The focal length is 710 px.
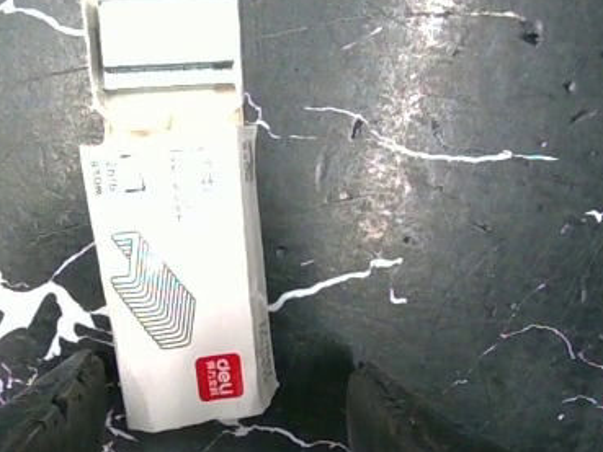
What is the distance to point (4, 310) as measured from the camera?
14.2 cm

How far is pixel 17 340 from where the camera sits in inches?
5.61

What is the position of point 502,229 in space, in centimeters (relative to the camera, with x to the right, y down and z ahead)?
(4.3, 0.1, 15.6)

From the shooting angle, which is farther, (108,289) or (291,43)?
(291,43)

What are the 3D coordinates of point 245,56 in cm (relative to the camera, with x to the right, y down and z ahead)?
(-1.1, -3.4, 14.4)

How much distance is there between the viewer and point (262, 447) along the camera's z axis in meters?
0.153

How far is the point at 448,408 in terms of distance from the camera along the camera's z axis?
0.159 metres

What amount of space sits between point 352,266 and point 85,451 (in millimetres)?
66

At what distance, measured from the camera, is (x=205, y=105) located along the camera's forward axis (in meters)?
0.140

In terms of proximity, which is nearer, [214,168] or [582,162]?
[214,168]

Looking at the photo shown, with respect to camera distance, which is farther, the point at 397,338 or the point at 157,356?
the point at 397,338

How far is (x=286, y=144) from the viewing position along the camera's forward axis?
0.147 metres

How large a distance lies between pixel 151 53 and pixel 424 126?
0.057 m

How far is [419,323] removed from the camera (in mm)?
155

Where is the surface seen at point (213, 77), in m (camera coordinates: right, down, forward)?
(-0.017, -0.029, 0.139)

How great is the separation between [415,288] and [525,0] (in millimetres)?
63

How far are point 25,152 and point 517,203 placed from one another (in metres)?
0.103

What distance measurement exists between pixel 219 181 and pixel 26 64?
0.048m

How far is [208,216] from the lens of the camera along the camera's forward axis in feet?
0.411

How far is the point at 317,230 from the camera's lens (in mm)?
150

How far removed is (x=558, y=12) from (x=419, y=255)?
0.186ft
